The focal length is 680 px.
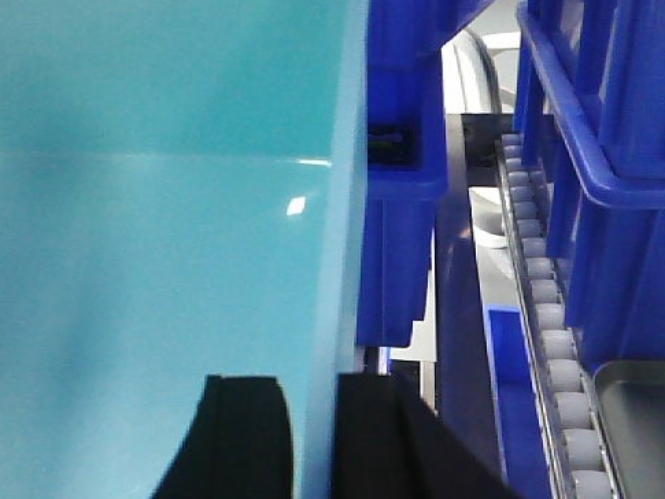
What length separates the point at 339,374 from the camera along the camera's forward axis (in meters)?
0.109

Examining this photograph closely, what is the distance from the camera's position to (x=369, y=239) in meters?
0.532

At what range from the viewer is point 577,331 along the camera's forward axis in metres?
0.566

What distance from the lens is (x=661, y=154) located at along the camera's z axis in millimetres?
442

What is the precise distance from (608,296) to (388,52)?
267mm

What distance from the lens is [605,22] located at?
459mm

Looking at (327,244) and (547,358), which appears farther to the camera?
(547,358)

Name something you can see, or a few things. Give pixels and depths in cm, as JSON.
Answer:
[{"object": "pale blue bin", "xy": [95, 274], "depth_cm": 21.8}, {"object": "dark blue bins", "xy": [630, 108], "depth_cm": 43.3}]

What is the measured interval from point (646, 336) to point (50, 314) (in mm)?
466

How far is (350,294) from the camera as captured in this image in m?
0.132

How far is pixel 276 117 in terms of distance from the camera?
223 millimetres

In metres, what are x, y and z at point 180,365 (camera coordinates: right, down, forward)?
(-0.048, 0.036, 0.212)

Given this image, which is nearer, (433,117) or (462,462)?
(462,462)

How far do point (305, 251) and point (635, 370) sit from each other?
41.9cm

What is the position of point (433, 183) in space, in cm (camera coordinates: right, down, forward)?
(7.2, -4.8, 48.8)

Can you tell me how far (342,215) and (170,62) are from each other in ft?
0.368

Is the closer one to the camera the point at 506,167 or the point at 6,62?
the point at 6,62

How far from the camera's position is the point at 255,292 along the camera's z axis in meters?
0.217
